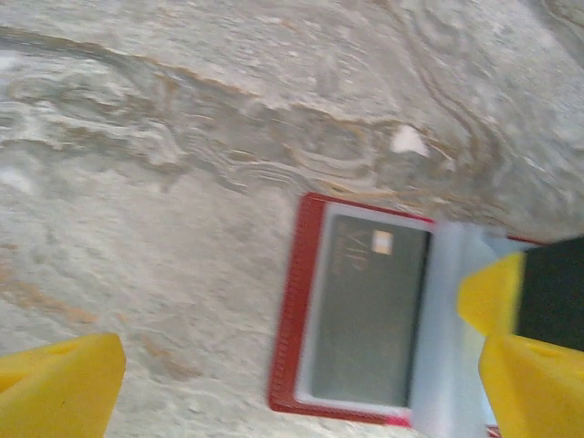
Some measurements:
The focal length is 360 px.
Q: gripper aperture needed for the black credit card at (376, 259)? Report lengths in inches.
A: 2.0
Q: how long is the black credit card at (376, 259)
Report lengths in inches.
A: 3.5
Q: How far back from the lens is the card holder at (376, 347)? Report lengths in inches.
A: 7.0
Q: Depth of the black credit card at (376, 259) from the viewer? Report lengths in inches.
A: 7.3
